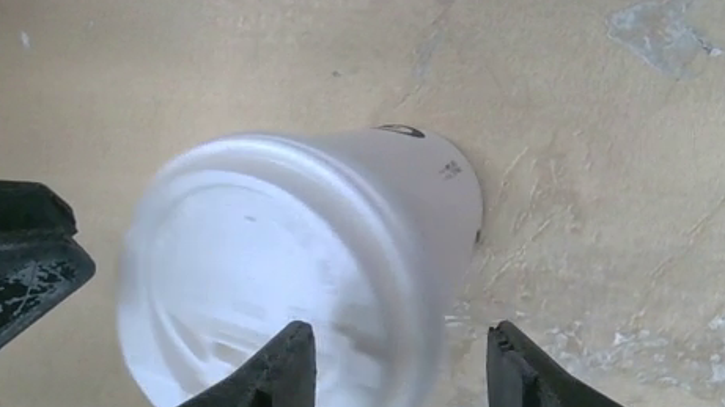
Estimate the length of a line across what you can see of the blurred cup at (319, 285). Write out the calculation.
Actual span: about 8.3 cm
Endpoints: (126, 232), (444, 319)
Span in pixels = sqrt((444 - 126)^2 + (319 - 232)^2) = 330 px
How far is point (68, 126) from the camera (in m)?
0.31
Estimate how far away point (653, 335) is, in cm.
26.1
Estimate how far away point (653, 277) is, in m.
0.25
